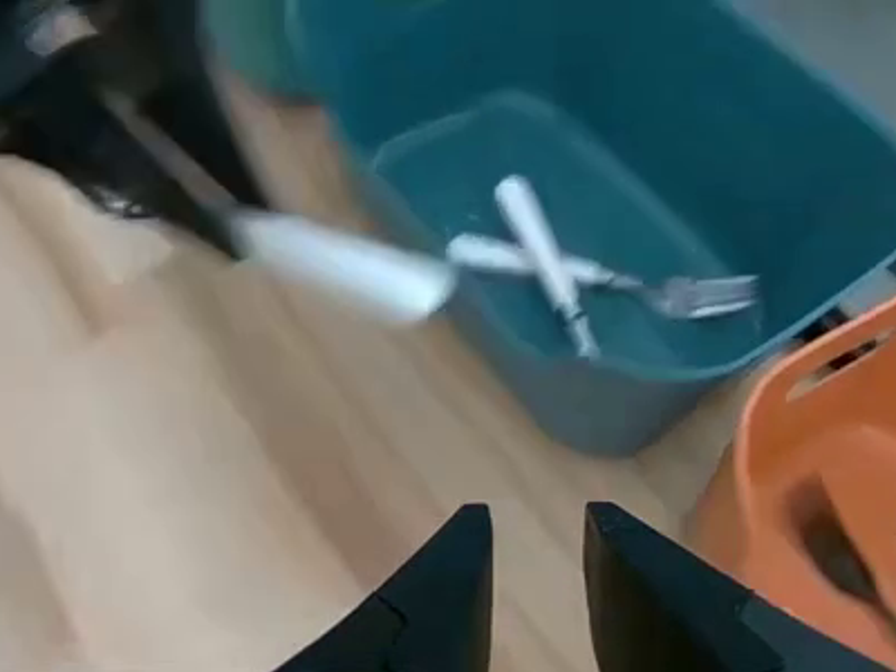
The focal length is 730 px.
Splitting the image down the middle and listing items per half, on which half's list, right or left, does the silver fork @ [688, 299] appear?
right

Taking max over x of the image's centre point and the blue bin @ [708, 169], which would be picked, the centre or the object?
the object

